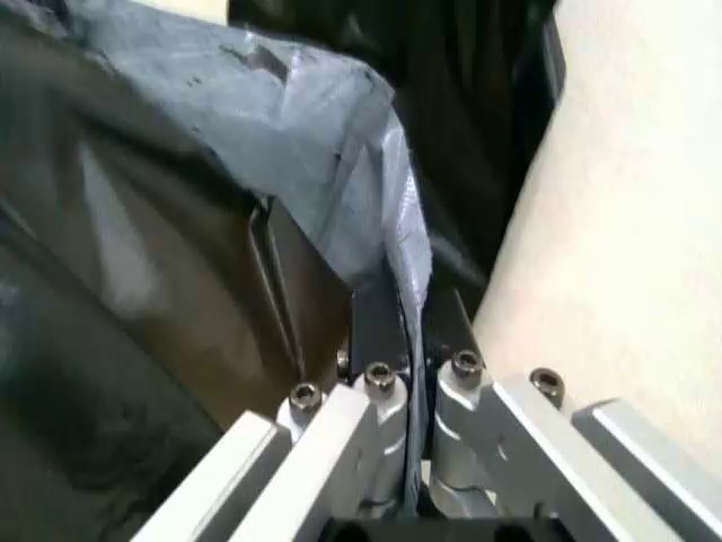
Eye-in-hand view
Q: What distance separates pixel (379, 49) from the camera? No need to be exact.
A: Estimated at 28 cm.
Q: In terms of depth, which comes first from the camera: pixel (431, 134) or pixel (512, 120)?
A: Pixel (512, 120) is nearer.
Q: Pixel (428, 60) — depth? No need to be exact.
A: Pixel (428, 60) sits about 27 cm away.
